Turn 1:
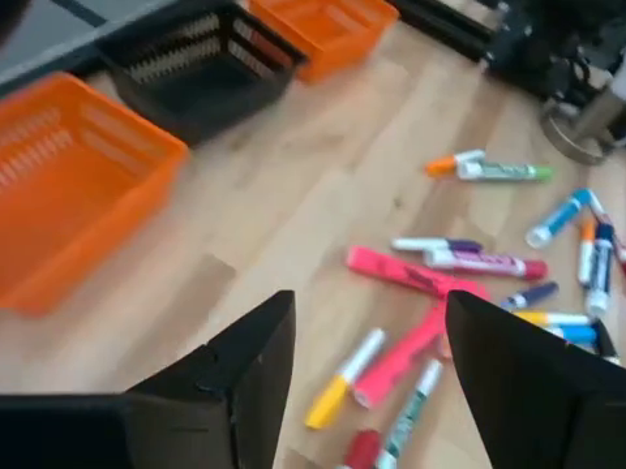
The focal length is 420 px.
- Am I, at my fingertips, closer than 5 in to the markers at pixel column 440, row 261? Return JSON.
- {"answer": false}
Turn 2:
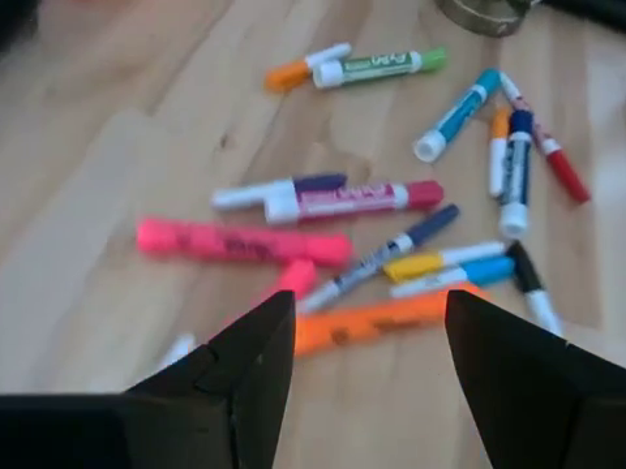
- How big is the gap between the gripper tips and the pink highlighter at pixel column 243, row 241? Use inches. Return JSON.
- {"answer_in": 5.8}
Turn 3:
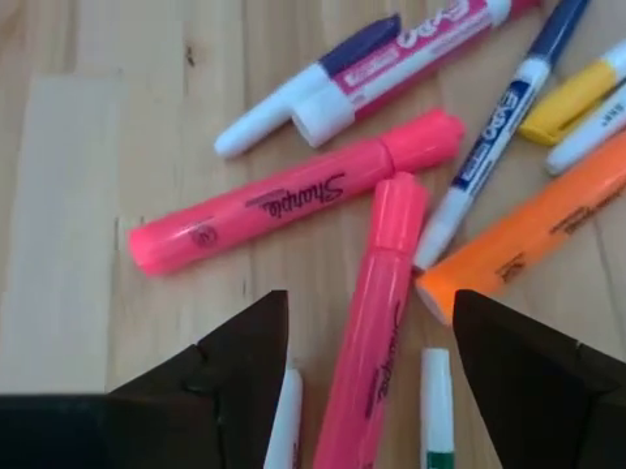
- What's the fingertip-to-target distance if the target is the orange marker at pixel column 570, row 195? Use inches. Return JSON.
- {"answer_in": 3.0}
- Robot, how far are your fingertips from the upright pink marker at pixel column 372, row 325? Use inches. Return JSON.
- {"answer_in": 1.0}
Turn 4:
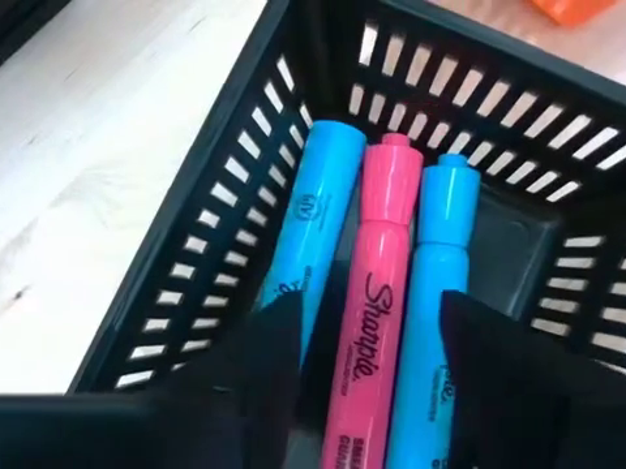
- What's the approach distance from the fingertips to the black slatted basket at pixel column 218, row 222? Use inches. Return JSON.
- {"answer_in": 0.3}
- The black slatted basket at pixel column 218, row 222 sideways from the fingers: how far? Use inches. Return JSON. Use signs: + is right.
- {"right_in": -1.6}
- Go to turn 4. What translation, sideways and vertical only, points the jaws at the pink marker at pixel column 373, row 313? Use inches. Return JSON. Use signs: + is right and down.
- {"right_in": 0.0, "down_in": 0.1}
